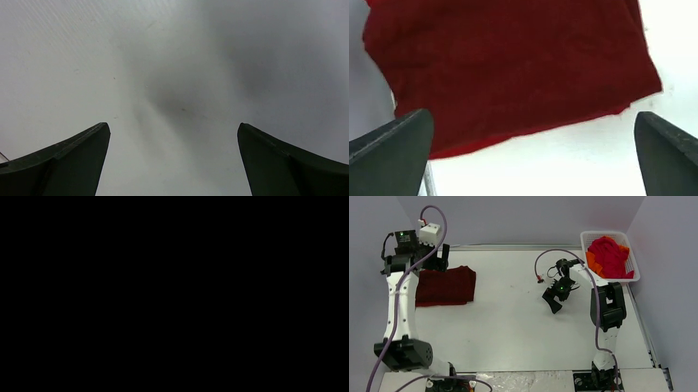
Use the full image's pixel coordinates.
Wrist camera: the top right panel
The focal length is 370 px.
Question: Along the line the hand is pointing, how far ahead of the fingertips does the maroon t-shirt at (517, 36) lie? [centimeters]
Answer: 21.6 cm

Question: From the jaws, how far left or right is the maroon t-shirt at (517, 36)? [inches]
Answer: left 1.1 in

